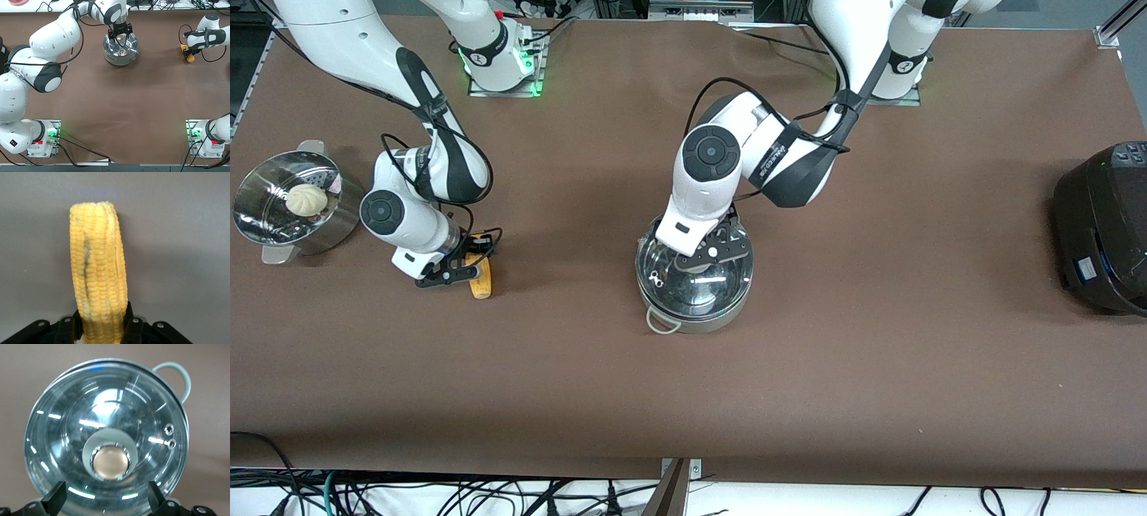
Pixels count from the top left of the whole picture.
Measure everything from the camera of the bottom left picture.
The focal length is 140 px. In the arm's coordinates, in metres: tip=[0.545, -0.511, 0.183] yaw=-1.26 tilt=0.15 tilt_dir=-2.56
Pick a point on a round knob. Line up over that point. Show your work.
Round knob: pixel (110, 462)
Where the gripper would land: (108, 438)
Offset right in the image ≈ 0.004 m
Offset up in the image ≈ 0.030 m, after correcting for the viewing angle (in raw pixels, the point is below the landing spot)
Image right, in the arm's axes = (cos(yaw), sin(yaw)) = (cos(-1.26), sin(-1.26)) = (0.306, -0.952)
Image up, in the arm's axes = (-sin(yaw), cos(yaw)) = (0.952, 0.306)
Move = offset right × image right + offset up × image up = 0.004 × (0.306, -0.952) + 0.030 × (0.952, 0.306) = (0.030, 0.005) m
Goal = tip + move = (0.545, -0.511) + (0.030, 0.005) = (0.575, -0.506) m
Length of the move = √(0.030² + 0.005²) = 0.030 m
Lined up before moving (within 0.02 m)? 0.030 ≥ 0.02, so no
